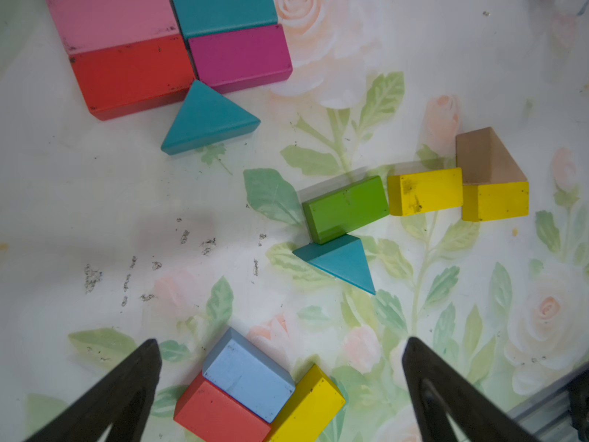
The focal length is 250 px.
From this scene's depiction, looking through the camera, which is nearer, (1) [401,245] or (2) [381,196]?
(2) [381,196]

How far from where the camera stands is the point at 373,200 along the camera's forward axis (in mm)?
187

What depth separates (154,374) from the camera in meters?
0.091

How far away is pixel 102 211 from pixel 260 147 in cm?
10.7

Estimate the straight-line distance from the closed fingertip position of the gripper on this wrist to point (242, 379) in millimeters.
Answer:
93

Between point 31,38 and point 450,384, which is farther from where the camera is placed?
point 31,38

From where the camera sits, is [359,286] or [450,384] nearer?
[450,384]

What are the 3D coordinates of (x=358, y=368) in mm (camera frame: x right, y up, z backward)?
(52, -114, -211)

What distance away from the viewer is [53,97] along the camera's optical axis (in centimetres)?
13.7

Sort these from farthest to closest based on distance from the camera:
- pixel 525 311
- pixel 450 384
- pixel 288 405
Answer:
pixel 525 311 > pixel 288 405 > pixel 450 384

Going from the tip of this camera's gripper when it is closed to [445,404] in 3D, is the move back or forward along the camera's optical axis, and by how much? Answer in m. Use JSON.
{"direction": "back", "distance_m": 0.020}

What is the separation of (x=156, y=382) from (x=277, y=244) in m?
0.106

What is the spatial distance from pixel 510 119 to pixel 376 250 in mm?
181

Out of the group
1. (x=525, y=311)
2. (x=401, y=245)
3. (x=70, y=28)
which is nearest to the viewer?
(x=70, y=28)

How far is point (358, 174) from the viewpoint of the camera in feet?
0.650

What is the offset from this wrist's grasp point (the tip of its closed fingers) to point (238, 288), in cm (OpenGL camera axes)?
(-3.7, 0.3, -8.0)

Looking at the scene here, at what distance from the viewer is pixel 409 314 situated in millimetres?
222

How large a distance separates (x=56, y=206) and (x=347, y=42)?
0.222 meters

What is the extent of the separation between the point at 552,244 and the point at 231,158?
13.15 inches

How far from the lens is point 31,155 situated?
13.6 cm

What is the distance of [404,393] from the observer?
0.227 meters

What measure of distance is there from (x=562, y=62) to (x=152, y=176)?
0.392 meters

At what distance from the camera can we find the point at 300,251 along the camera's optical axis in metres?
0.183

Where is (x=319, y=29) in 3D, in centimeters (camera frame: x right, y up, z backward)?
(1.8, 13.2, -18.0)

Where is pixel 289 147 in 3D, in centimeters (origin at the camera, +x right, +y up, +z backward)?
(-0.4, 5.0, -18.0)

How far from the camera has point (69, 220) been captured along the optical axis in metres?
0.143

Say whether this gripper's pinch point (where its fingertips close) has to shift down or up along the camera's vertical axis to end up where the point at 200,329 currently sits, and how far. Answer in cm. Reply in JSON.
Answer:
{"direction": "down", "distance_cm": 2.2}
